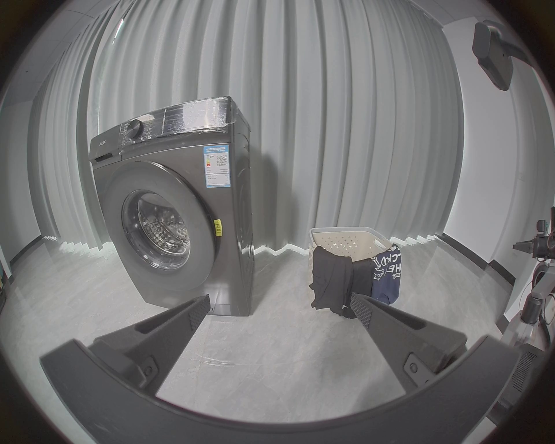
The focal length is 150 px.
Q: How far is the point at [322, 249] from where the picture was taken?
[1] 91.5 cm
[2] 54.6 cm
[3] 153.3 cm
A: [2] 54.6 cm
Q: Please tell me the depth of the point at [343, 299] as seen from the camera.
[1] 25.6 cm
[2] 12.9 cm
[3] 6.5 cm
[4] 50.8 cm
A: [4] 50.8 cm
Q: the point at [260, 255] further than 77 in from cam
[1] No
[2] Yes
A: [1] No
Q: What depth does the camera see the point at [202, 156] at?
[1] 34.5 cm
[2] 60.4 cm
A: [1] 34.5 cm
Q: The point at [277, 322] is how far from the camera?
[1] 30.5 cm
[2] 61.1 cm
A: [2] 61.1 cm
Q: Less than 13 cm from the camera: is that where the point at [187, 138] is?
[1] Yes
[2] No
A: [2] No
